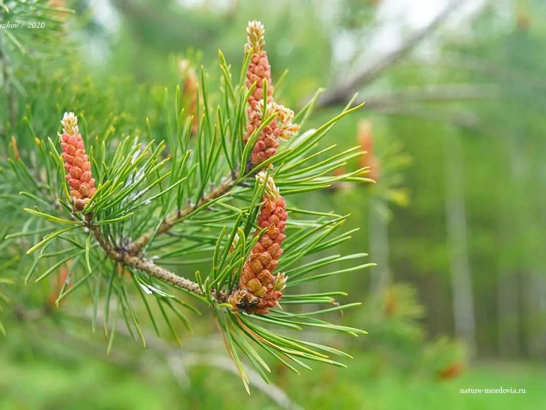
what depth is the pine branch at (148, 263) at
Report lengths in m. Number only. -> 0.199
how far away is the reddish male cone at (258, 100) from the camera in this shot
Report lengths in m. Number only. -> 0.194
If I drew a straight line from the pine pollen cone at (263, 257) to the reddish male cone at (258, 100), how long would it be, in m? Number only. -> 0.047
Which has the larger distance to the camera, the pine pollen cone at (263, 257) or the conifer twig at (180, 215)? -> conifer twig
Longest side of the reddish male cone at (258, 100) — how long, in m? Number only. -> 0.040
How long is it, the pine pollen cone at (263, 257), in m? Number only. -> 0.037
